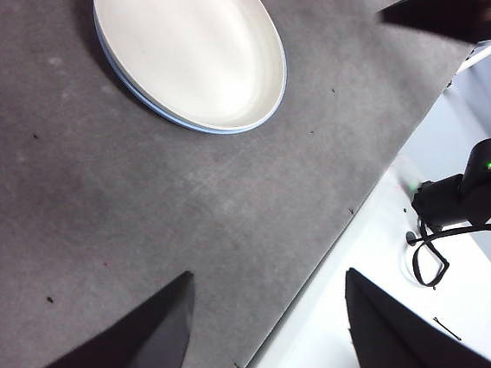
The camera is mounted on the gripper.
Operator: Is the white plate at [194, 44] on the gripper's right or left side?
Robot: Left, that's it.
Operator: Determine the axial distance between the fingertips and the white plate. Use mm.
Robot: About 321 mm.
Operator: Vertical misalignment, gripper frame, to the white plate: how much and which way, in mm?
Robot: Should be 67 mm up.
